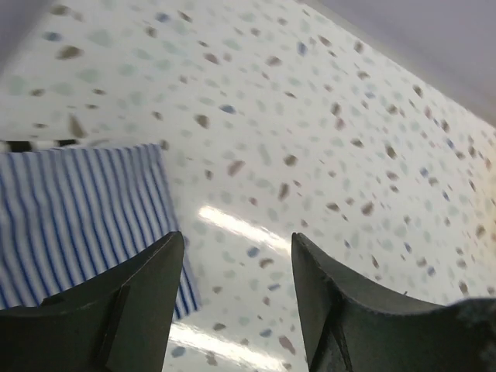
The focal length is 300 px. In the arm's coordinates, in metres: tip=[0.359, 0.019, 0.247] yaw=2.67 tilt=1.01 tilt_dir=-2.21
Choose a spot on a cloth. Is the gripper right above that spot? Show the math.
Cloth: at (81, 209)
Going straight down, the gripper lands at: (193, 234)
Gap right in the picture ≈ -0.107 m
Gap up in the picture ≈ 0.022 m
Picture right, in the arm's axes = (cos(yaw), sin(yaw)) = (cos(2.67), sin(2.67)) = (-0.891, 0.454)
Picture up, in the arm's axes = (-sin(yaw), cos(yaw)) = (-0.454, -0.891)
Move = gap right × picture right + gap up × picture up = -0.107 × (-0.891, 0.454) + 0.022 × (-0.454, -0.891) = (0.085, -0.068) m
Target = tip + move = (0.359, 0.019) + (0.085, -0.068) = (0.444, -0.049) m
Distance to move = √(0.085² + (-0.068)²) = 0.109 m
Lined up (within 0.02 m)? 0.109 ≥ 0.02, so no
